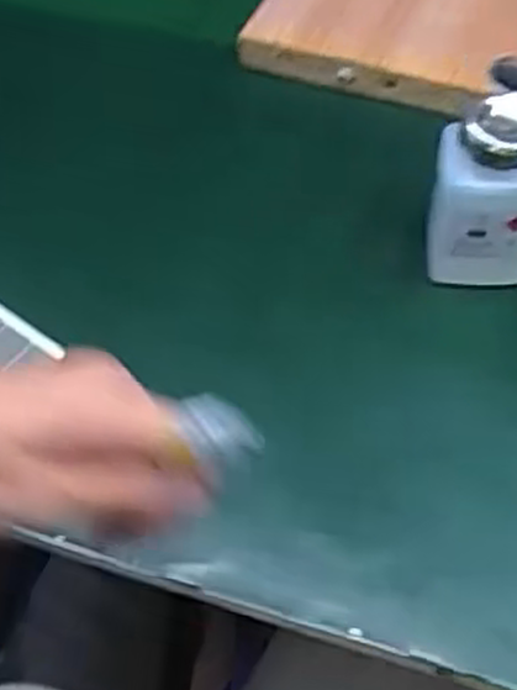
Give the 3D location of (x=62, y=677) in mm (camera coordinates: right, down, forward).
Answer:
(-126, 214, 623)

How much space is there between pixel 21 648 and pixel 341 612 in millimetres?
267

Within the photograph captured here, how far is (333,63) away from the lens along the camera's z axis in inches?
25.76

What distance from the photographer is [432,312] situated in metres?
0.569

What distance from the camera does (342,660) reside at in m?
1.171

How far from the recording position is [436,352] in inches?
21.77

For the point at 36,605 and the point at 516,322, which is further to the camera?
the point at 36,605

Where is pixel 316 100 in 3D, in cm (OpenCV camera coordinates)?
(4.0, -16.8, 67.8)

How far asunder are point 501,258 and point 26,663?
1.277ft

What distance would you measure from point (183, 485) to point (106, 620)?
1.115 ft

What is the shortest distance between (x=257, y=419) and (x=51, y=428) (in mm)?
233

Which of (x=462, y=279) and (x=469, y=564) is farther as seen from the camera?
(x=462, y=279)

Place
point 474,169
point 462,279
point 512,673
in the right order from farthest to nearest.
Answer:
point 462,279
point 474,169
point 512,673

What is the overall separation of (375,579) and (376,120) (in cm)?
32.1

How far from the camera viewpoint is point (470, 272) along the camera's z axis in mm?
559

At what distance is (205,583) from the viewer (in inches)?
18.54

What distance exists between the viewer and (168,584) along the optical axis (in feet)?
1.569

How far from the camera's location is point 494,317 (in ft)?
1.819

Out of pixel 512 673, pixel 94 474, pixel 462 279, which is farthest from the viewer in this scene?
pixel 462 279

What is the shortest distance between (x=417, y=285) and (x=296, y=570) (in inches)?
7.71

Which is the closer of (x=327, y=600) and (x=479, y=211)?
(x=327, y=600)

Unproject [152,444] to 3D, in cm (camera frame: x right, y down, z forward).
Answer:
(-3.6, 3.4, 32.9)

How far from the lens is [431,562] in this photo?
46.7 cm
